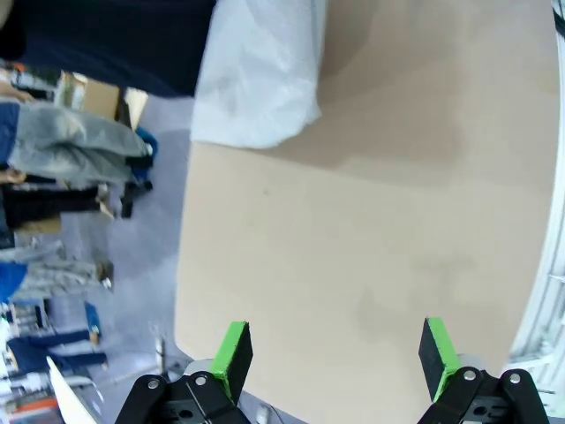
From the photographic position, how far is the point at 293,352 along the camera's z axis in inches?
19.09

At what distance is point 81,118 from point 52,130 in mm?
204

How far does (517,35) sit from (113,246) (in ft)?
8.98

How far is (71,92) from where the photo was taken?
2.16m

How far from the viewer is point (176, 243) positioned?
1.94 m

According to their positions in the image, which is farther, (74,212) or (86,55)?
(74,212)

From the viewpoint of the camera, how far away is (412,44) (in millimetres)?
360

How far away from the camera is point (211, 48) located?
0.54 meters

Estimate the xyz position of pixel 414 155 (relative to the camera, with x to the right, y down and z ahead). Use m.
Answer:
(0.168, -0.077, 0.374)

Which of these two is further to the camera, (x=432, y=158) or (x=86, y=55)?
(x=86, y=55)

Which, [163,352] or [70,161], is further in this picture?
[163,352]

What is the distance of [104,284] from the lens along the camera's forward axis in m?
2.44

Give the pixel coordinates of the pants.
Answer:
(260, 71)

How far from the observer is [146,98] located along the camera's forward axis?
80.63 inches

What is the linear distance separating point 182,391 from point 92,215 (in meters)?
2.99

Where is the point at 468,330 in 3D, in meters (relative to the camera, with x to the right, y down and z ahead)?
(0.241, 0.148, 0.344)

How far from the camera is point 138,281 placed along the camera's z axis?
7.257 ft

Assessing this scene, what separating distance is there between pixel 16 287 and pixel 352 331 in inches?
95.27
